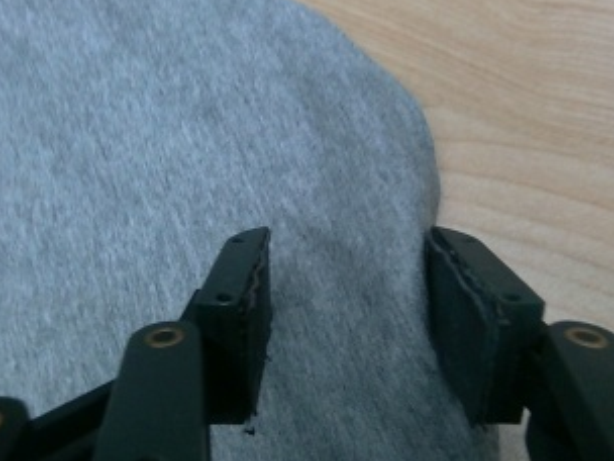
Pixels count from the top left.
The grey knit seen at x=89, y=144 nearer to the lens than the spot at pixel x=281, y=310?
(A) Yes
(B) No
(B)
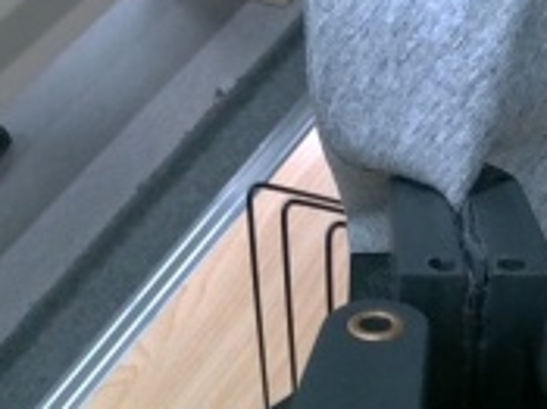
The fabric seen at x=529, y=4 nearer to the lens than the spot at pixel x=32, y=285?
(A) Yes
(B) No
(A)
